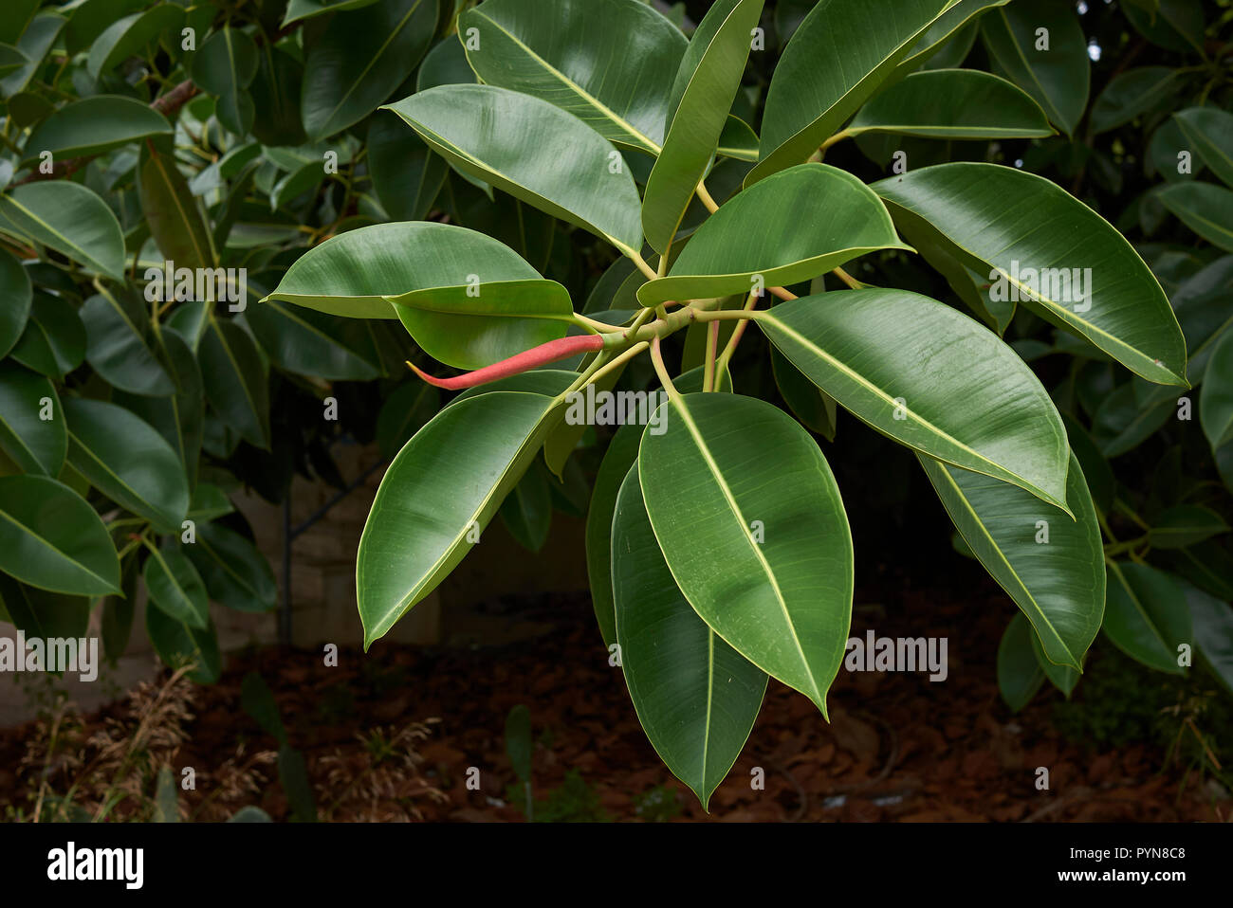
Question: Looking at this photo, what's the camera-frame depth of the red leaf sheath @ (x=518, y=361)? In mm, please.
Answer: Approximately 676 mm.

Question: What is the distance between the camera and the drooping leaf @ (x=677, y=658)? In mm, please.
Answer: Approximately 803 mm.

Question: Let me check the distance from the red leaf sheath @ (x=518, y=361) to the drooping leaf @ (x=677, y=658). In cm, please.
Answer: Approximately 24 cm.

